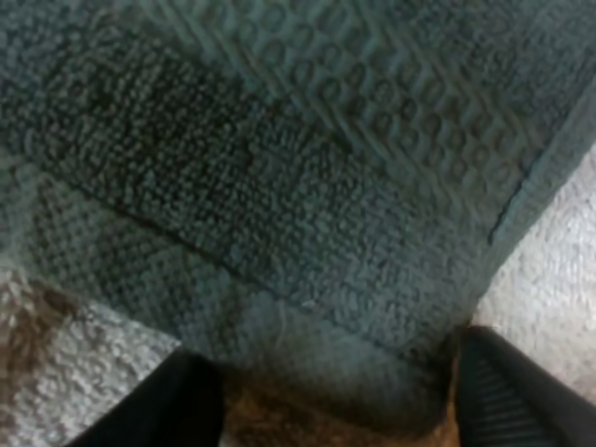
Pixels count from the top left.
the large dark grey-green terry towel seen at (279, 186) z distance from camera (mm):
99
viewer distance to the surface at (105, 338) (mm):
102
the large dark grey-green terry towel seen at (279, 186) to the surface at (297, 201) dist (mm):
4
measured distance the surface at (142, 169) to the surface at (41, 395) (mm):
46
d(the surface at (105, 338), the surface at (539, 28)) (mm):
97
